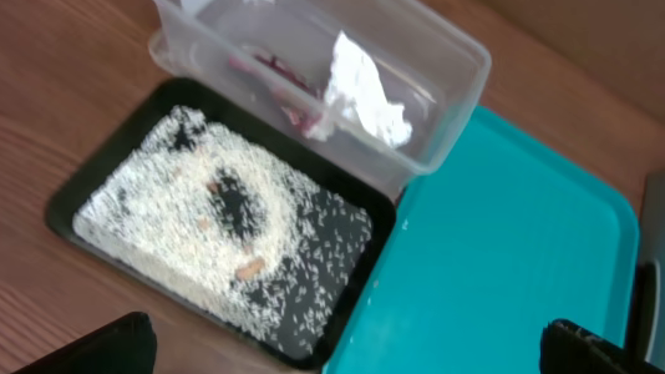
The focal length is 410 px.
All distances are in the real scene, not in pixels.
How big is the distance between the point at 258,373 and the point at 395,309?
0.145m

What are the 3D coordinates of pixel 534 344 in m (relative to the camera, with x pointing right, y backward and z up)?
(0.223, -0.431, -0.174)

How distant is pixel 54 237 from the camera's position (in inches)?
14.36

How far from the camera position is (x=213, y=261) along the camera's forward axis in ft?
1.265

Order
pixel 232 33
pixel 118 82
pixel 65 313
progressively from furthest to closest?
pixel 232 33
pixel 118 82
pixel 65 313

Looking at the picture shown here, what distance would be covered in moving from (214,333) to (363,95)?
11.06 inches

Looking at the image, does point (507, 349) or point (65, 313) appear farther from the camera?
point (507, 349)

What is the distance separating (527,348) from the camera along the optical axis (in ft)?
1.402

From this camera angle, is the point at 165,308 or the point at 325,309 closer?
the point at 165,308

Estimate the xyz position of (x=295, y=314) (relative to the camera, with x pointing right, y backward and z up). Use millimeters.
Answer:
(-35, -386, -122)

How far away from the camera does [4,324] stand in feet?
1.097

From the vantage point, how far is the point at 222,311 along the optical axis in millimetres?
372

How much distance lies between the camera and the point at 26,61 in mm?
419

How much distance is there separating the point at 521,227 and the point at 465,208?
0.077m

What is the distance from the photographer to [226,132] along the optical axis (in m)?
0.438

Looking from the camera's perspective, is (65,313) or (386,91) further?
(386,91)

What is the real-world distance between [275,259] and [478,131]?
312 millimetres

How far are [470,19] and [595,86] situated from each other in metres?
0.230

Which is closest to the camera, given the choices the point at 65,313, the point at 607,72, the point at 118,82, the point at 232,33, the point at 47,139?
the point at 65,313

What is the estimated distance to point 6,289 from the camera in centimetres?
34.3

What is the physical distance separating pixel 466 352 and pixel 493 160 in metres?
0.239

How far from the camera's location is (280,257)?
40.2cm

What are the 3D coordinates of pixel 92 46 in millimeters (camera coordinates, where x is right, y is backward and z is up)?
(-255, -441, 149)
